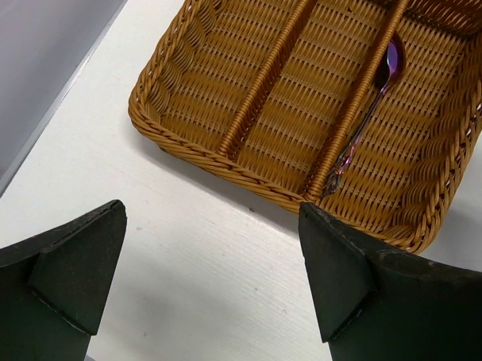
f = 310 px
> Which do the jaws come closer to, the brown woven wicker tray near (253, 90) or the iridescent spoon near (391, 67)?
the brown woven wicker tray
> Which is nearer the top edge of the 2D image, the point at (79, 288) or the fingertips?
the fingertips
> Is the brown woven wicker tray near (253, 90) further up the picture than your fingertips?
yes
